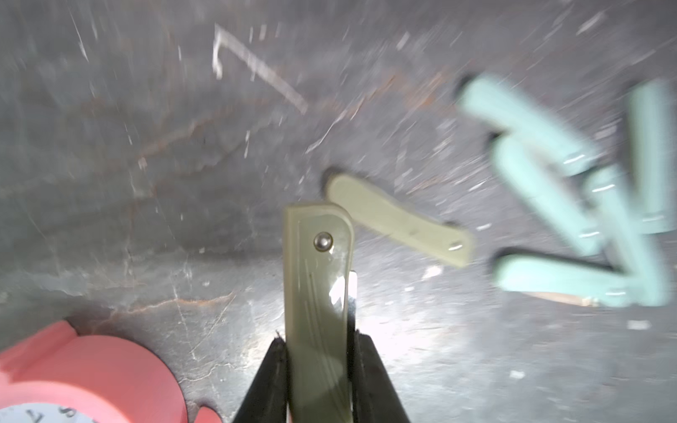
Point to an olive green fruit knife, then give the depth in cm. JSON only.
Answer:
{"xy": [316, 270], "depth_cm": 8.0}

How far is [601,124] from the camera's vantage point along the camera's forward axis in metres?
0.21

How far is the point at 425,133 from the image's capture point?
0.609 ft

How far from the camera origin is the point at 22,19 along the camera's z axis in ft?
0.47

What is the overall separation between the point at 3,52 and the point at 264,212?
0.555 ft

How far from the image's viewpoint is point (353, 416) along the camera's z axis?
0.08 meters

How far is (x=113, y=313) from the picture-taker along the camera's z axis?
159mm

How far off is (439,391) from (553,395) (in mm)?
83

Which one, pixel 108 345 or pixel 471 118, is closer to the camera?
pixel 108 345

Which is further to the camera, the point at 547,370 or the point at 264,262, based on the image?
the point at 547,370

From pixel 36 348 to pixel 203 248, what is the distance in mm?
87

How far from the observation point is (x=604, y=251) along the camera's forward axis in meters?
0.21

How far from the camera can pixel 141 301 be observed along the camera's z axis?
6.37 inches

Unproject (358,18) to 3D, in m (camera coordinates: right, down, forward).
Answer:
(0.013, -0.116, 0.175)

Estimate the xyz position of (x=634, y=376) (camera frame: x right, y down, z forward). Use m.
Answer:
(0.210, 0.110, 0.220)

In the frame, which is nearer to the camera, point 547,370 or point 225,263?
point 225,263

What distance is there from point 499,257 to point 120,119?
0.25 meters

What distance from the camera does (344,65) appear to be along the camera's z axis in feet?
0.57
